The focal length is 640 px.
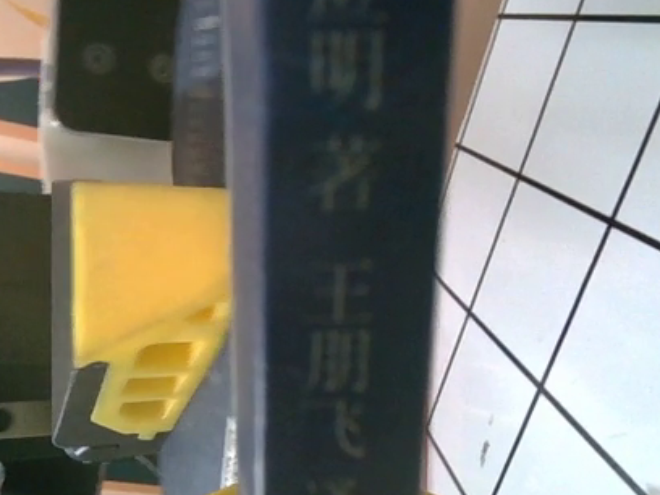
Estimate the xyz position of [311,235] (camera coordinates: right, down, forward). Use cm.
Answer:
(-0.1, -0.1, 4.2)

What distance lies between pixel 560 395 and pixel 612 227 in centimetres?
9.3

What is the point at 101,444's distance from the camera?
0.430ft

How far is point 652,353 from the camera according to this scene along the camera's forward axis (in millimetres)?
295

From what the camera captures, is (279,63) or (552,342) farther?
(552,342)

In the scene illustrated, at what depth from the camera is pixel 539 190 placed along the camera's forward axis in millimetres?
403

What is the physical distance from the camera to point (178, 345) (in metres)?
0.110

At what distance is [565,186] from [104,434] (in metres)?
0.319

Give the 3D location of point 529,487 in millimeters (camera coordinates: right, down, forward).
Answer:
(112, 135, 357)

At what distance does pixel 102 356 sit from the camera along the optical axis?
10.2 centimetres

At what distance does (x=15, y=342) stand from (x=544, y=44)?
37.8 centimetres

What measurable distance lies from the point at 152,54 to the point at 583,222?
263 millimetres

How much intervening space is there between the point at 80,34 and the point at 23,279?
0.069 metres

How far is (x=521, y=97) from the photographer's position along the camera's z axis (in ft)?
1.457

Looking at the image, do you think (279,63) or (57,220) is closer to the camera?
(279,63)

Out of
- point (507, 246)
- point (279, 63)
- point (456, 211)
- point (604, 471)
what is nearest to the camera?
point (279, 63)

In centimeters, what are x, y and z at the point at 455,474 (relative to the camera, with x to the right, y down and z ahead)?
(8.5, 15.6, 43.4)

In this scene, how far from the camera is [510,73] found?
464 millimetres

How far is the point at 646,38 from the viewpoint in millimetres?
339

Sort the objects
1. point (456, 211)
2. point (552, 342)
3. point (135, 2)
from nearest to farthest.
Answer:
point (135, 2) → point (552, 342) → point (456, 211)

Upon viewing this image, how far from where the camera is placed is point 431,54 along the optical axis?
0.135 feet

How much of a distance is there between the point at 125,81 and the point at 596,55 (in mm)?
293
